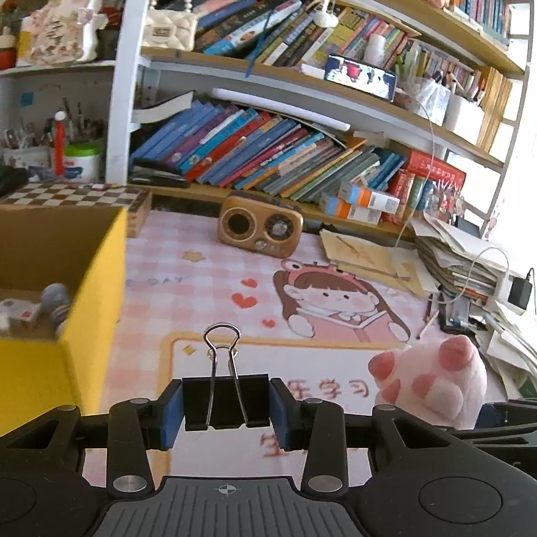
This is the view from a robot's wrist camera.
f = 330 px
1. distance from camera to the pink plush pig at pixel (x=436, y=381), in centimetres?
16.6 cm.
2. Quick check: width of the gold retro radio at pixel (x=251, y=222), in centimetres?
9.3 cm.
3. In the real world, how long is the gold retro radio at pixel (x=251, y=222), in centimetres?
13.6 cm.
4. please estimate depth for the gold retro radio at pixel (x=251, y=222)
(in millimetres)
534 mm.
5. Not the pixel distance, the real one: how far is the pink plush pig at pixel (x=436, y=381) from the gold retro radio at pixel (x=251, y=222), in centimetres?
42.0 cm.
